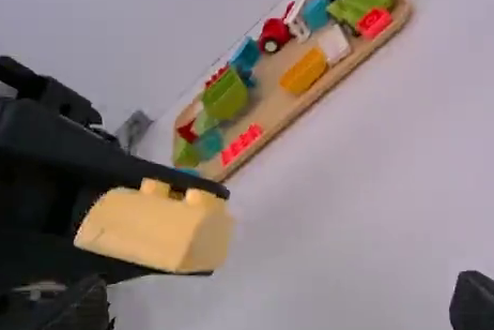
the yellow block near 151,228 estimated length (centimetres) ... 4.4
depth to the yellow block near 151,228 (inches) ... 4.5
